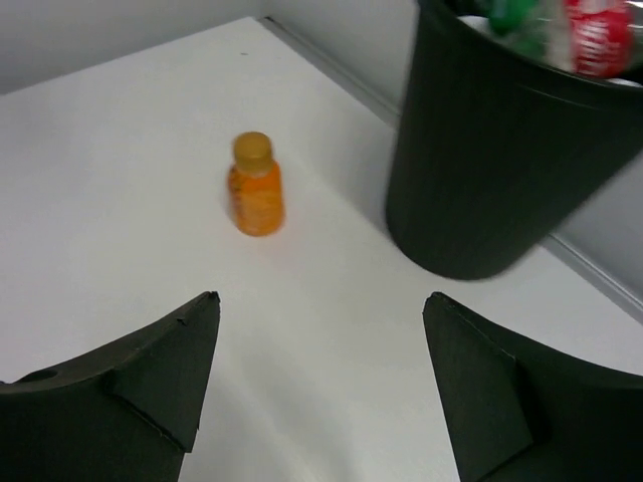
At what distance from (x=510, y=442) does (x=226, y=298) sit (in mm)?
368

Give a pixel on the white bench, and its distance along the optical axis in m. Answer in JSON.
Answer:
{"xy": [121, 181], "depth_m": 0.497}

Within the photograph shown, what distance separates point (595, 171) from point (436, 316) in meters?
0.240

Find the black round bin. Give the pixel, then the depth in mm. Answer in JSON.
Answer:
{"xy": [482, 151], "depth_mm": 293}

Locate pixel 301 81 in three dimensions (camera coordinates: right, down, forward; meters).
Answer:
(-0.044, -0.268, 0.642)

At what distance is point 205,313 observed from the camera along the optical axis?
132mm

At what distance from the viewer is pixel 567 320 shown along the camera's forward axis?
0.438 meters

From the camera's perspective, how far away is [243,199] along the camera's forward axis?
415 mm

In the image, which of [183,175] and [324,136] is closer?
[183,175]

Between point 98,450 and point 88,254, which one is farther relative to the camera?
point 88,254

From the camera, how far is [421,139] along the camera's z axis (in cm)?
33.9

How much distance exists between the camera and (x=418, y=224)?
41.2 cm

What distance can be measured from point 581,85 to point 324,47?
608 mm

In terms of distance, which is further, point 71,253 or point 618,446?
point 71,253

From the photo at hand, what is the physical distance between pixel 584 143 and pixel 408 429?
276mm

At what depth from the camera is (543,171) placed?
29.0 centimetres

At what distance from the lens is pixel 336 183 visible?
524 mm

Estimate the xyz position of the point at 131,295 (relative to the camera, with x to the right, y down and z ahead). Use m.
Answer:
(-0.208, 0.052, 0.413)

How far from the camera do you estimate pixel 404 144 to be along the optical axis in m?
0.378
